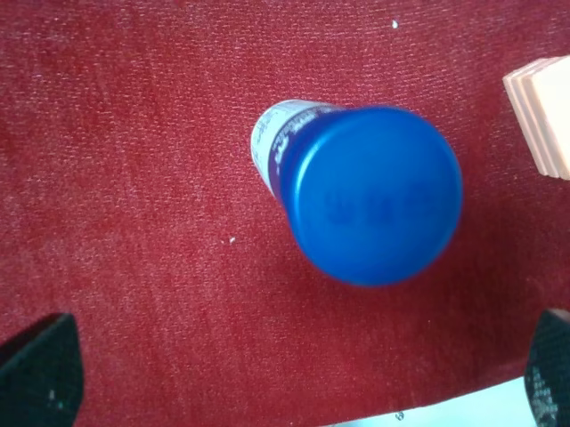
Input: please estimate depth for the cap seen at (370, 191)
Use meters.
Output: 0.148 meters
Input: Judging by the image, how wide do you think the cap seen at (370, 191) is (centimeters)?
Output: 4.9 centimeters
